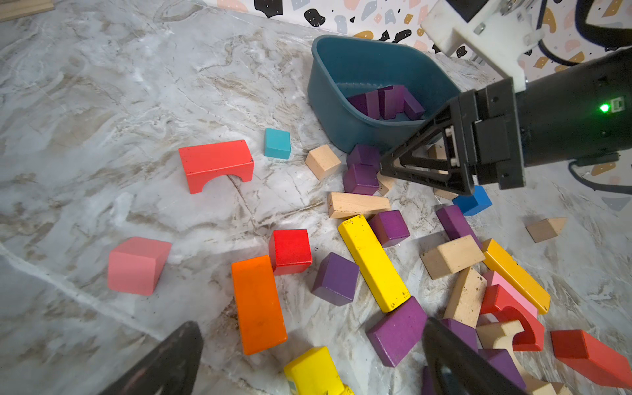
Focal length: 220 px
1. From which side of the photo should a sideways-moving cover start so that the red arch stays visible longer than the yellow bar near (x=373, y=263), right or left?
right
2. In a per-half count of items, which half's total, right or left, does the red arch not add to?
right
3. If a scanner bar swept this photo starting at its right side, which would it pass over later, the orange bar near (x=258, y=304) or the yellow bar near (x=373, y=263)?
the orange bar
